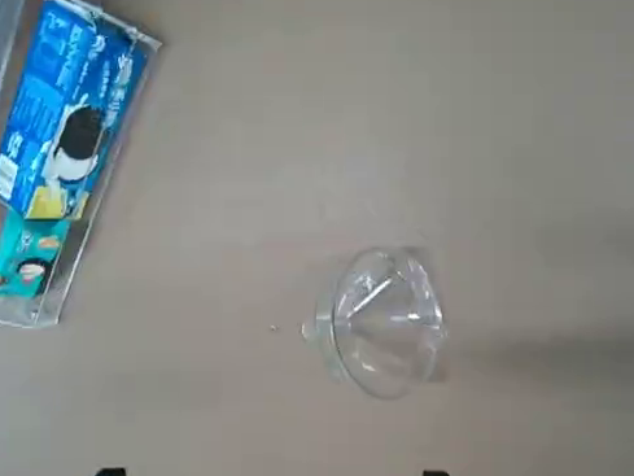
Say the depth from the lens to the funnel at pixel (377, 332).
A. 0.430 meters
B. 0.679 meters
A
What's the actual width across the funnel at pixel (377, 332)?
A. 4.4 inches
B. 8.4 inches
A
